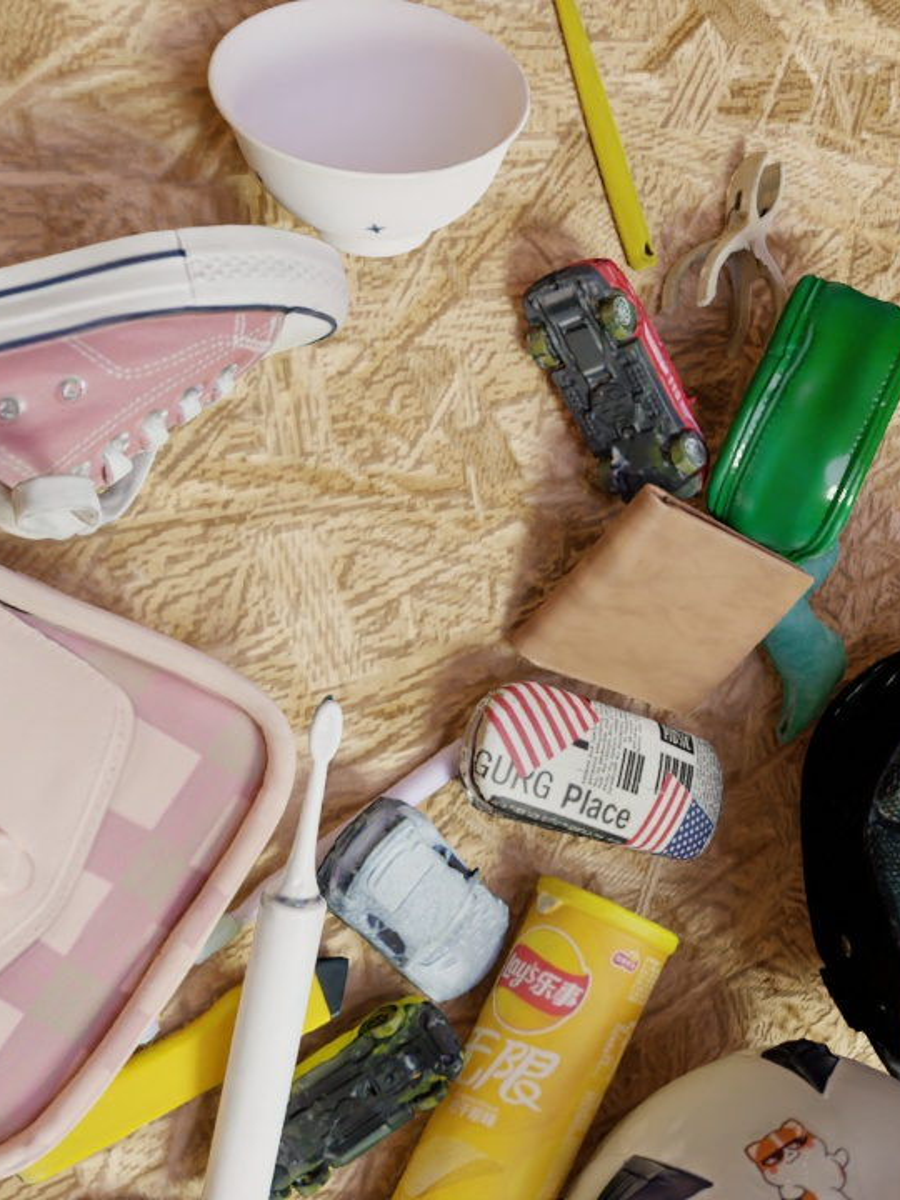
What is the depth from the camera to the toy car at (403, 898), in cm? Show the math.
Edges: (340, 831), (494, 964)
Actual size across the line of sight ≈ 8.8 cm
Size in the image = √((494 - 340)² + (964 - 831)²) = 203 px
Focal length ≈ 1530 px
Depth = focal length × actual size / size in the image = 1530 × 8.8 / 203 = 66.3 cm
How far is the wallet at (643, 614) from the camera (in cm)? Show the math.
Edges: (512, 644), (810, 578)
Actual size across the line of sight ≈ 14.3 cm
Size in the image = √((810 - 512)² + (644 - 578)²) = 305 px
Depth = focal length × actual size / size in the image = 1530 × 14.3 / 305 = 71.7 cm
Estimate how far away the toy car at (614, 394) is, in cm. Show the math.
Edges: (558, 268), (686, 501)
Actual size across the line of sight ≈ 12.1 cm
Size in the image = √((686 - 558)² + (501 - 268)²) = 266 px
Depth = focal length × actual size / size in the image = 1530 × 12.1 / 266 = 69.6 cm
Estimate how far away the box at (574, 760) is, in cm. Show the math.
Edges: (462, 736), (721, 804)
Actual size across the line of sight ≈ 12.6 cm
Size in the image = √((721 - 462)² + (804 - 736)²) = 268 px
Depth = focal length × actual size / size in the image = 1530 × 12.6 / 268 = 71.9 cm
